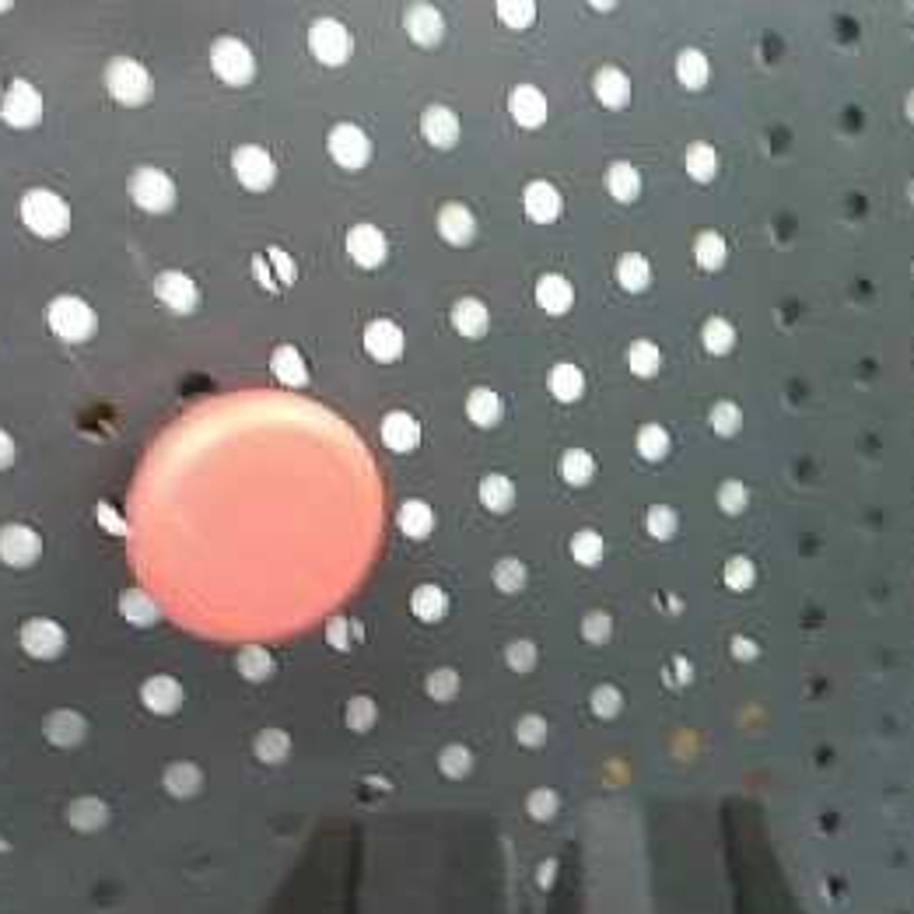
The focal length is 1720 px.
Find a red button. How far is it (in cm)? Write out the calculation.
Pixel: (260, 499)
Edge pixels: (127, 516), (386, 516)
Size in the image = 386 - 127 = 259 px
Physical size: about 3.9 cm
Distance from the camera = focal length * physical size / size in the image = 1720 * 3.9 / 259 = 25.9 cm
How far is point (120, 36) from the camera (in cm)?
24.2
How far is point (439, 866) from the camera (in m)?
0.10
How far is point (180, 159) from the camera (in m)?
0.25
